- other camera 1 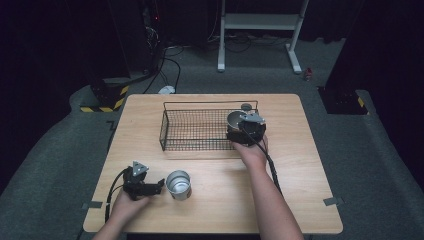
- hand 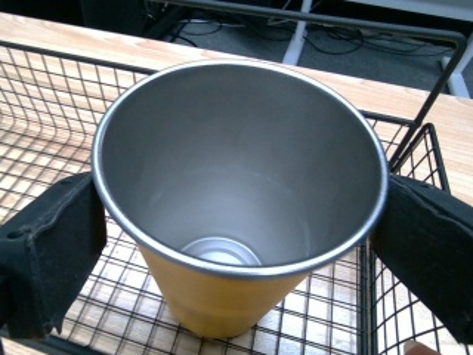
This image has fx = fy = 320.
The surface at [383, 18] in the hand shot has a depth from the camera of 181.6 centimetres.
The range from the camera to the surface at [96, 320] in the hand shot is 16.5 centimetres.
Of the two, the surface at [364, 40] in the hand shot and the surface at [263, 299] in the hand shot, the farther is the surface at [364, 40] in the hand shot.
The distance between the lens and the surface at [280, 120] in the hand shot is 10.8 centimetres.
